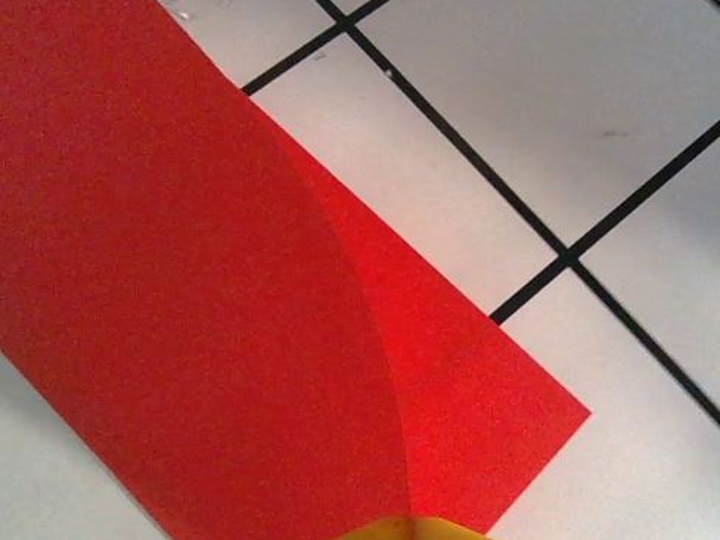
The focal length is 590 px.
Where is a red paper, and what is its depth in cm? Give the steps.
Position in the image: (278, 376)
Edges: (62, 414), (308, 156)
Apparent size = sqrt((308 - 62)^2 + (414 - 156)^2) = 356 px
Physical size ≈ 9.7 cm
Depth = focal length * physical size / apparent size = 590 * 9.7 / 356 = 16.1 cm
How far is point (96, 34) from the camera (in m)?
0.173
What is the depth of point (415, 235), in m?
0.166
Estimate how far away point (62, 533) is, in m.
0.144
